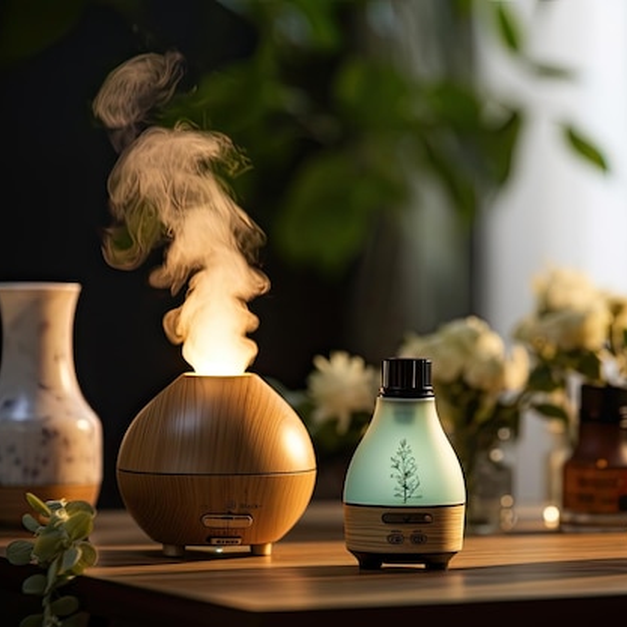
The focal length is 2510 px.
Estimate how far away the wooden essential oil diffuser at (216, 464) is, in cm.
164.1
